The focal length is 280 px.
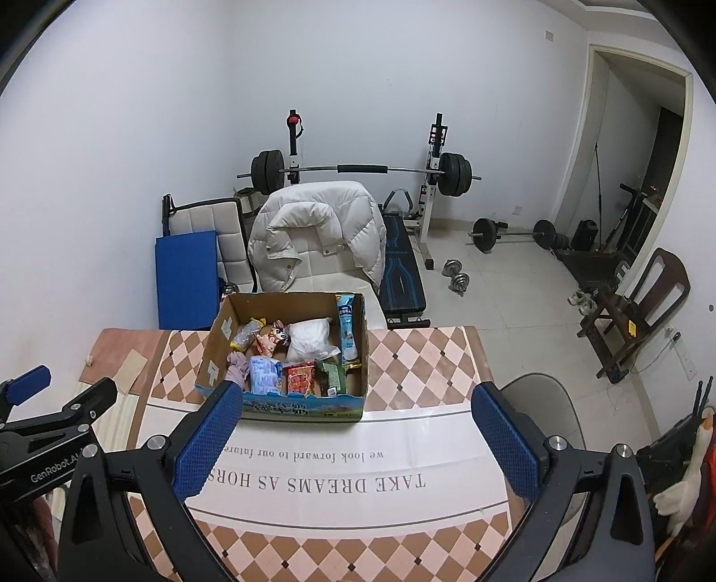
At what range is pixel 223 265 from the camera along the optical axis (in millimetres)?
1184

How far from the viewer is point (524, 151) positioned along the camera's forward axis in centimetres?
179.6

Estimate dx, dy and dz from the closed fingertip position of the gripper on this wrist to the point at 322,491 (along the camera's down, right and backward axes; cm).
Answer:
(31.3, -6.3, -29.8)

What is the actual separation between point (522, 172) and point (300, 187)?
6.823 feet

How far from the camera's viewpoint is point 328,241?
1173mm

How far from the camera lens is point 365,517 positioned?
15.49 inches

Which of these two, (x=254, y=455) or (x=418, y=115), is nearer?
(x=254, y=455)

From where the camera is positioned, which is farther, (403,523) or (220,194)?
(220,194)

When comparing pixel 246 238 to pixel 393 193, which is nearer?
pixel 246 238

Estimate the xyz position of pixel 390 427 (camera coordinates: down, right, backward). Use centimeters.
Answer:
(25.2, 7.2, -52.2)

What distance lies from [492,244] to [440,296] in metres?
0.781

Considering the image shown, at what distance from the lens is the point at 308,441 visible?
1.631ft

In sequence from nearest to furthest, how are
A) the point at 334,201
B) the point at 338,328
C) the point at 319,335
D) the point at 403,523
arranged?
the point at 403,523 < the point at 319,335 < the point at 338,328 < the point at 334,201

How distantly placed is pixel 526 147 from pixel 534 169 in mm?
243

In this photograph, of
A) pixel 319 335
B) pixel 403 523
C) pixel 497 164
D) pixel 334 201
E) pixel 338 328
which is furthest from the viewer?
pixel 497 164

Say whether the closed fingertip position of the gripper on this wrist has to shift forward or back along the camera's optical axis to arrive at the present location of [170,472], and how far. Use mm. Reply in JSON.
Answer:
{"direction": "back", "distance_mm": 73}

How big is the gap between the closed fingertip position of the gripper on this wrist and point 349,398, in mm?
350

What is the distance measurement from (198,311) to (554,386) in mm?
1225

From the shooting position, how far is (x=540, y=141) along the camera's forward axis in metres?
1.699

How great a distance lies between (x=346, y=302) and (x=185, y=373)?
17.64 inches

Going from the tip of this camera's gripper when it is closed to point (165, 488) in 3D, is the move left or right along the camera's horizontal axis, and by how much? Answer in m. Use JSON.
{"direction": "left", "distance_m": 0.051}

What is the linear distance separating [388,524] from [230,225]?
1.182m

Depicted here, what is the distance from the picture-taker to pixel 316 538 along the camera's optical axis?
36.0 centimetres

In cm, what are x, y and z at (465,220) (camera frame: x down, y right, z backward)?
(-78.1, 102.0, -234.0)

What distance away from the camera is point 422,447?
19.33 inches

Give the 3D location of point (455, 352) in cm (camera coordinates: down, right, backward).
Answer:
(11.9, 25.0, -65.0)

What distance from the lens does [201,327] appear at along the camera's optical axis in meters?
1.013
